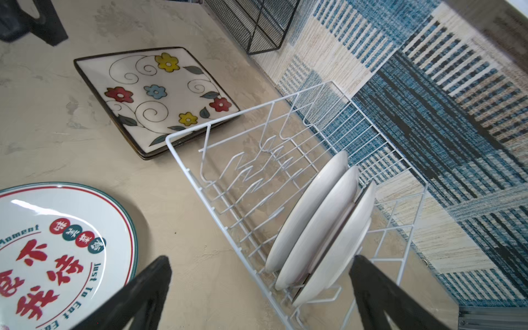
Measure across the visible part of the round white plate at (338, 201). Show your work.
Real span: about 17.0 cm
Edge pixels: (279, 289), (358, 171)
Apparent span = sqrt((358 - 279)^2 + (289 - 171)^2) = 142 px
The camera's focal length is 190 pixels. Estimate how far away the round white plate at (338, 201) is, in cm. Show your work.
Distance from the camera = focal length * real span / apparent span = 190 * 17.0 / 142 = 22.7 cm
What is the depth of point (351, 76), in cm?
46.3
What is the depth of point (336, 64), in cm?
47.6
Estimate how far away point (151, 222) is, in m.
0.282
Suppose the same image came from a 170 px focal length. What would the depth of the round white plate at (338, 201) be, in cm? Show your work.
Distance from the camera = focal length * real span / apparent span = 170 * 17.0 / 142 = 20.4 cm
